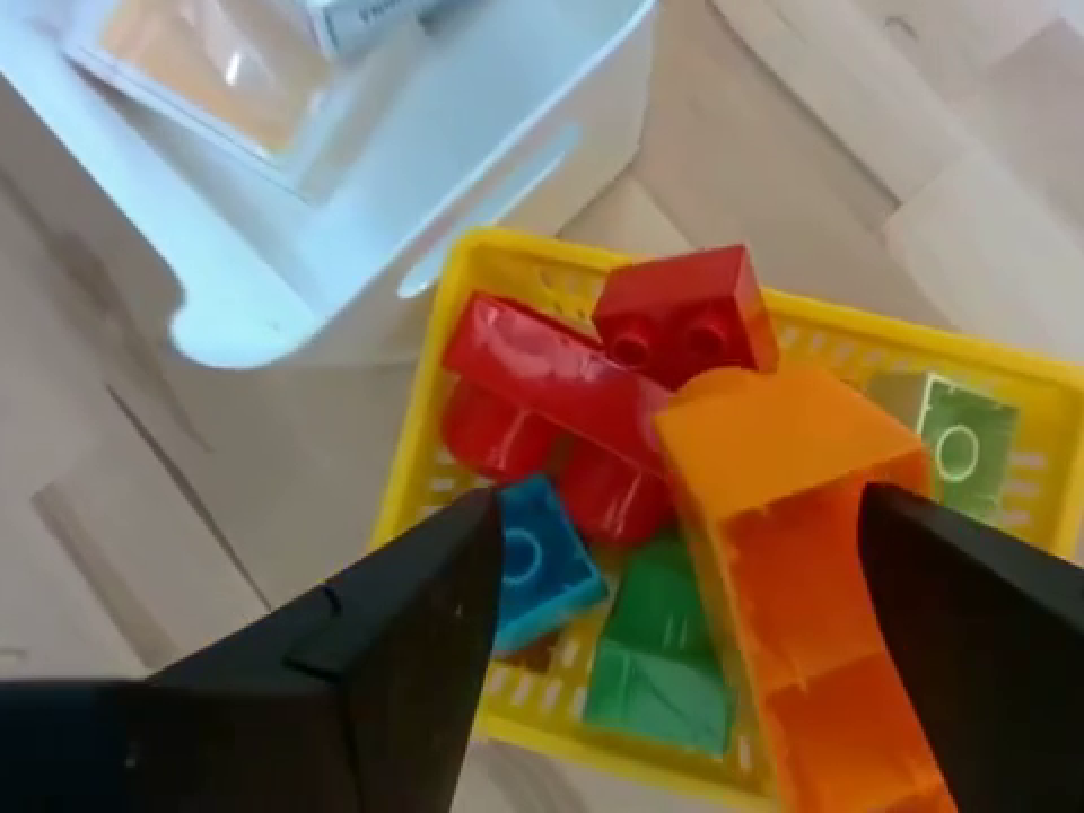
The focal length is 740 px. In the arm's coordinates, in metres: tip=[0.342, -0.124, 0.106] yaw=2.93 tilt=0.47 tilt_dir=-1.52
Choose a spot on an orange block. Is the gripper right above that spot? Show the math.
Orange block: pixel (796, 565)
Going straight down, the gripper lands at: (698, 527)
Gap right in the picture ≈ 0.013 m
Gap up in the picture ≈ -0.004 m
Picture right, in the arm's axes = (cos(yaw), sin(yaw)) = (cos(2.93), sin(2.93)) = (-0.978, 0.210)
Picture up, in the arm's axes = (-sin(yaw), cos(yaw)) = (-0.210, -0.978)
Move = gap right * picture right + gap up * picture up = 0.013 * (-0.978, 0.210) + (-0.004) * (-0.210, -0.978) = (-0.012, 0.007) m
Target = tip + move = (0.342, -0.124) + (-0.012, 0.007) = (0.330, -0.117) m
Length of the move = sqrt((-0.012)^2 + 0.007^2) = 0.014 m
Lined up (within 0.02 m)? 0.014 < 0.02, so yes
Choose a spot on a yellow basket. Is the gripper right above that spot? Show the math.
Yellow basket: pixel (1051, 389)
Going straight down, the gripper lands at: (698, 527)
Gap right in the picture ≈ 0.076 m
Gap up in the picture ≈ 0.028 m
Picture right, in the arm's axes = (cos(yaw), sin(yaw)) = (cos(2.93), sin(2.93)) = (-0.978, 0.210)
Picture up, in the arm's axes = (-sin(yaw), cos(yaw)) = (-0.210, -0.978)
Move = gap right * picture right + gap up * picture up = 0.076 * (-0.978, 0.210) + 0.028 * (-0.210, -0.978) = (-0.080, -0.011) m
Target = tip + move = (0.342, -0.124) + (-0.080, -0.011) = (0.262, -0.135) m
Length of the move = sqrt((-0.080)^2 + (-0.011)^2) = 0.081 m
Lined up (within 0.02 m)? 0.081 >= 0.02, so no
